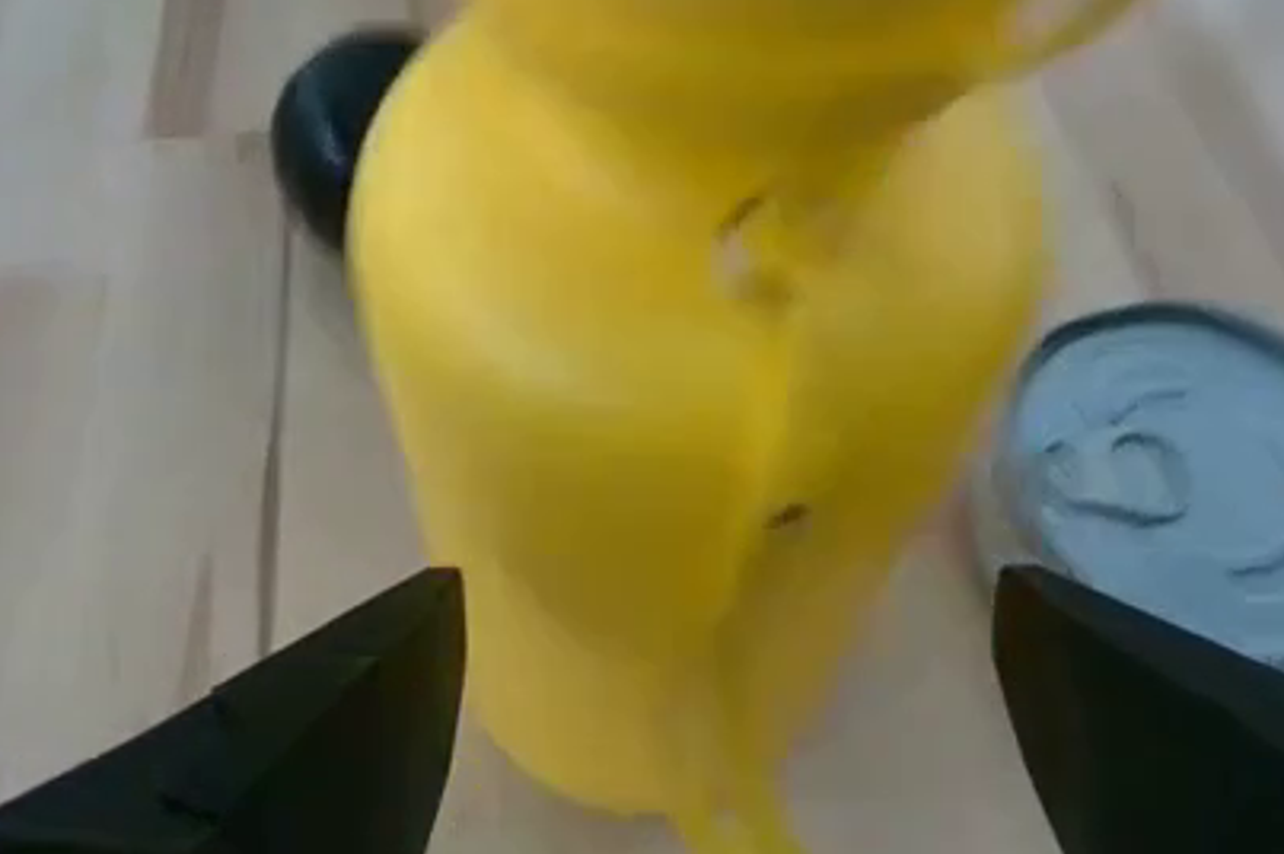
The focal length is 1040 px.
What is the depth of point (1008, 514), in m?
0.21
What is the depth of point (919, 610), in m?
0.22
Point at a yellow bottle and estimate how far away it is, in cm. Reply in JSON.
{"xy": [702, 234], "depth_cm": 8.4}
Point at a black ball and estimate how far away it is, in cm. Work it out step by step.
Position in the image: (332, 97)
Opposite edges: (297, 211), (364, 32)
Span in the image = √((364 − 297)² + (211 − 32)²) = 191 px
Physical span ≈ 4.4 cm
Depth = focal length × physical span / span in the image = 1040 × 4.4 / 191 = 24.0 cm
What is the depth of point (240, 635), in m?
0.21
